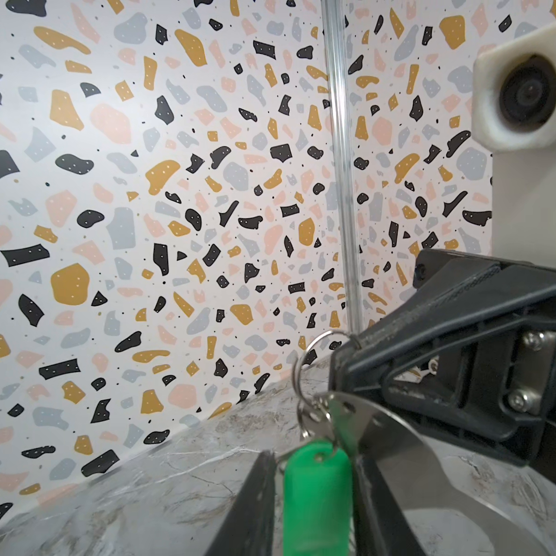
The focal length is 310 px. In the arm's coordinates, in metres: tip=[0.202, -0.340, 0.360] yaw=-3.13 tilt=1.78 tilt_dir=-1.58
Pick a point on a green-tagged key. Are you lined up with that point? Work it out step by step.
Green-tagged key: pixel (316, 501)
Spot straight below the gripper: (309, 473)
Offset right in the picture ~ 0.001 m
Offset up in the picture ~ -0.008 m
Picture right, in the arm's axes = (cos(yaw), sin(yaw)) = (cos(-3.13), sin(-3.13)) = (-1.000, -0.012)
Picture up, in the arm's axes = (-sin(yaw), cos(yaw)) = (0.012, -1.000)
Move = offset right * picture right + offset up * picture up = 0.001 * (-1.000, -0.012) + (-0.008) * (0.012, -1.000) = (-0.001, 0.008) m
New position = tip + move = (0.202, -0.340) + (-0.001, 0.008) = (0.201, -0.332) m
Distance to move = sqrt((-0.001)**2 + 0.008**2) = 0.008 m
Lined up (within 0.02 m)? 0.008 < 0.02, so yes
